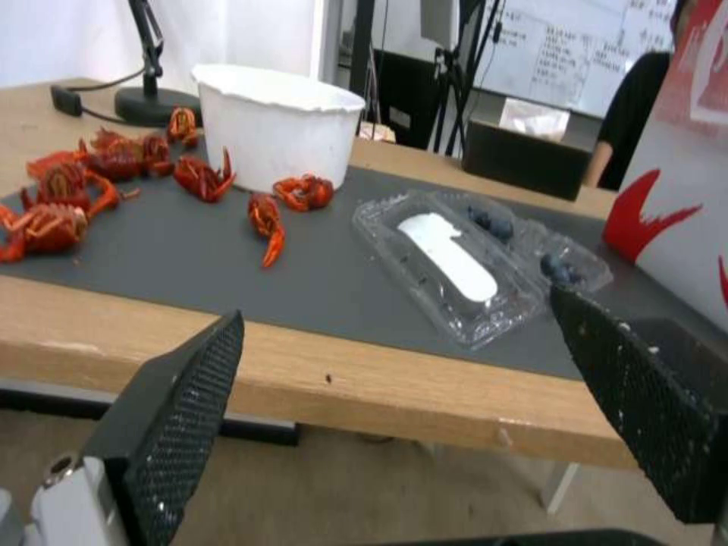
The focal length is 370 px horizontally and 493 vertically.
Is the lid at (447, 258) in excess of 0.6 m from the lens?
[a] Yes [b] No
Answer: b
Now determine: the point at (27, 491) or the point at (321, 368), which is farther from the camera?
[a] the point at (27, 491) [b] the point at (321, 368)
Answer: a
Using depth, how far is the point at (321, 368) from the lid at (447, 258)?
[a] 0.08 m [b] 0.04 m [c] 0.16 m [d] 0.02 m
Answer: c
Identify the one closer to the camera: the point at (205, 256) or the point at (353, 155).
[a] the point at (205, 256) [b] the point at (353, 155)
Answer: a
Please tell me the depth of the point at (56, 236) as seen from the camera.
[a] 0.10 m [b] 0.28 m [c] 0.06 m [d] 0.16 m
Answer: b
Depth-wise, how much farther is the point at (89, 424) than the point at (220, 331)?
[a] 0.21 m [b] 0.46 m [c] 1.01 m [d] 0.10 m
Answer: c
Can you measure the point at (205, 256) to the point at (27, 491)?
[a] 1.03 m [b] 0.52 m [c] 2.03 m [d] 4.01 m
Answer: a
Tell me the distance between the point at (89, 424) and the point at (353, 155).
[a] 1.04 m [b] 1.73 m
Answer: a
